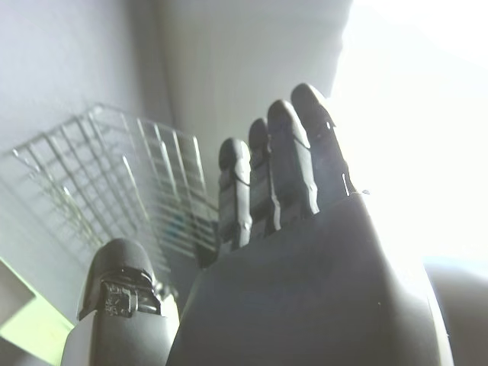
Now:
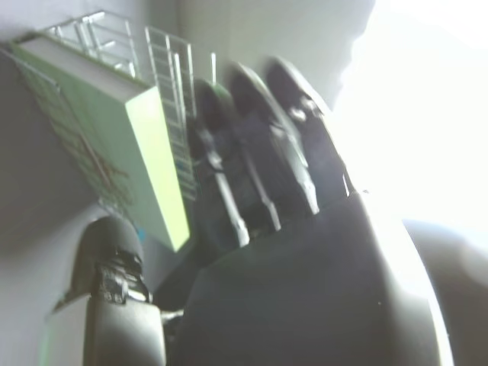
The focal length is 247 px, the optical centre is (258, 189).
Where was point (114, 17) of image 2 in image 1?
[111, 110]
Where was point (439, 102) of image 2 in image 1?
[410, 148]
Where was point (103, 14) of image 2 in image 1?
[101, 108]
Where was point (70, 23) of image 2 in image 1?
[73, 121]
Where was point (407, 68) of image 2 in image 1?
[375, 122]
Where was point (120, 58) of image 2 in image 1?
[118, 139]
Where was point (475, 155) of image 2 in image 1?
[456, 191]
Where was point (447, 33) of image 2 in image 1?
[405, 91]
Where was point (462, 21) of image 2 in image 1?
[416, 81]
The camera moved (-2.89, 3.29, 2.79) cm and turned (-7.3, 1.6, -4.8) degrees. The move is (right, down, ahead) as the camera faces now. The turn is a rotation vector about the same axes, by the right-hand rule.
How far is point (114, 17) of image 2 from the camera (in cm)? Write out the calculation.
In image 1: (111, 110)
Lens distortion: small
Corrected for the turn = (111, 110) rotated by (7.3, -1.6, 4.8) degrees = (102, 58)
Shift in y = 58 − 17 = 41 px
Pixels from centre = 58 − 189 = -131 px
Depth = (focal length × move down − pixels from centre × move ahead) ÷ shift = (247 × 3.29 − (-131) × 2.79) ÷ 41 = (812.63 − (-365.49)) ÷ 41 = 1178.12 ÷ 41 = 28.7 cm
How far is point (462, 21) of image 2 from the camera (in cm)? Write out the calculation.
In image 1: (416, 81)
Lens distortion: too large to triangulate
Depth by eye ≈ 29.0 cm
